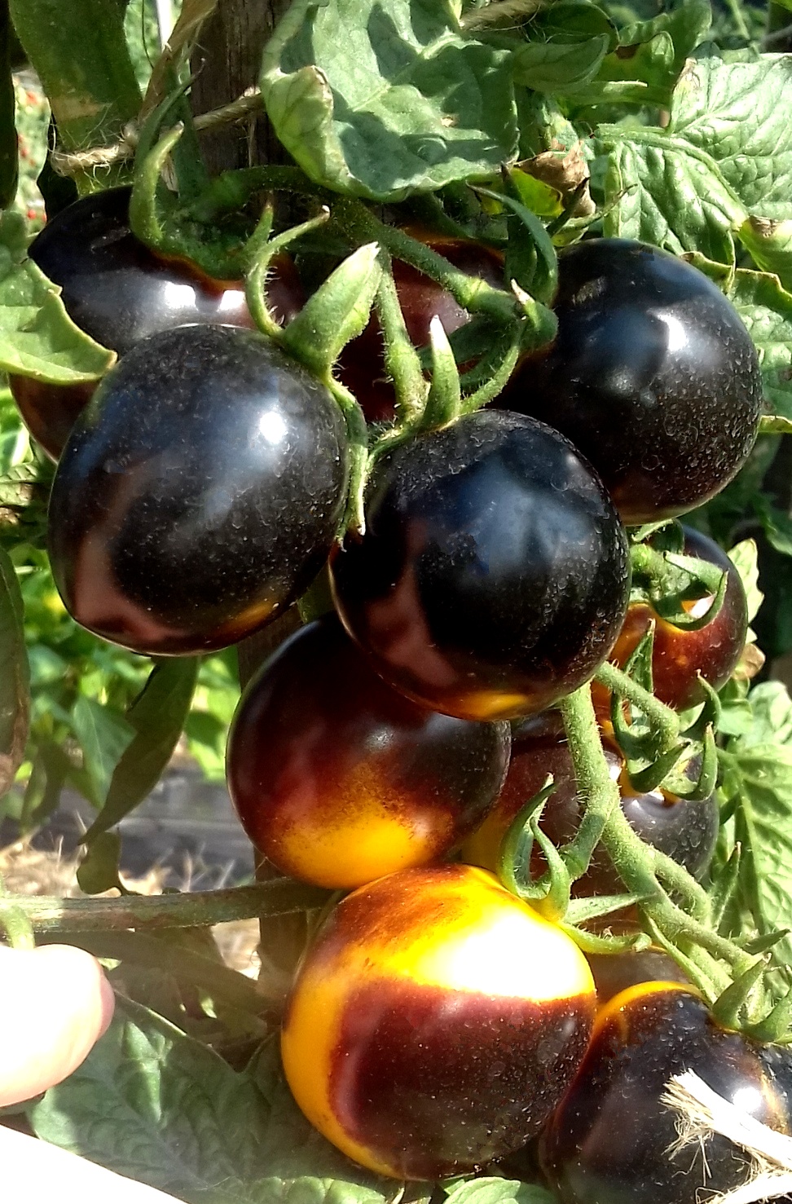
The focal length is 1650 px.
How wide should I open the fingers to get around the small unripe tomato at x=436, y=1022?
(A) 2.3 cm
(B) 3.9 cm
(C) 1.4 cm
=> B
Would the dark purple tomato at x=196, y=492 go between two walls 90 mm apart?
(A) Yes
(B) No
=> A
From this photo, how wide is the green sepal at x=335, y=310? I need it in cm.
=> 0.7 cm
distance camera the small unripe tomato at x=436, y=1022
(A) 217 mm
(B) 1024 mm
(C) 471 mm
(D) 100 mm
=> A
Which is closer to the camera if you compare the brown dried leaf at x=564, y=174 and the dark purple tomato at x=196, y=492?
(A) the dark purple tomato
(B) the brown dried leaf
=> A
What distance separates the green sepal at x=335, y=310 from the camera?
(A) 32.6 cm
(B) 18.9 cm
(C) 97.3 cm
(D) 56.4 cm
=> B
